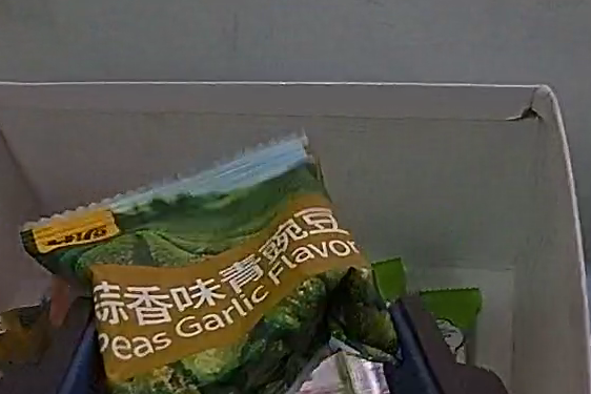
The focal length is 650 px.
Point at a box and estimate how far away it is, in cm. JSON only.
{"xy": [443, 177], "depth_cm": 28.4}
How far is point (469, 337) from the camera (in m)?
0.288
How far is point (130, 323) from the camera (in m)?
0.108
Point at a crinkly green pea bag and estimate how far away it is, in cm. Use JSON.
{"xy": [227, 276], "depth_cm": 11.9}
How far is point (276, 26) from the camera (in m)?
0.424
